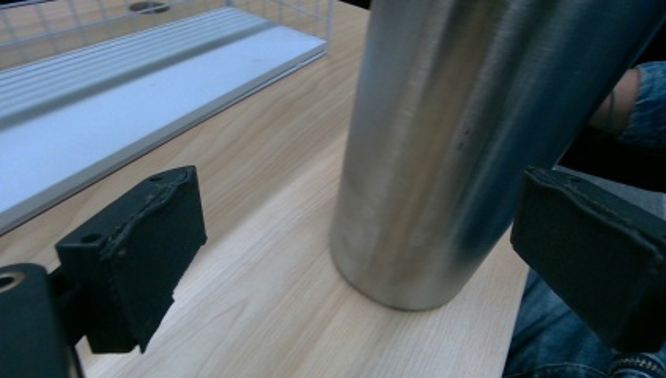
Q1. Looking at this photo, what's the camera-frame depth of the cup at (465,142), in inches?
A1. 4.6 inches

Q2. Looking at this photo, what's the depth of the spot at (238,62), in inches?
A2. 13.4 inches

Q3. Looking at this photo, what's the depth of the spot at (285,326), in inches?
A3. 6.8 inches

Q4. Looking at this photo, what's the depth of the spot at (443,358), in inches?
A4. 6.7 inches

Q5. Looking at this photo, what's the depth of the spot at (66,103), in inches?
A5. 10.4 inches

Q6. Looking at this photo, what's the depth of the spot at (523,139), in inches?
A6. 4.5 inches

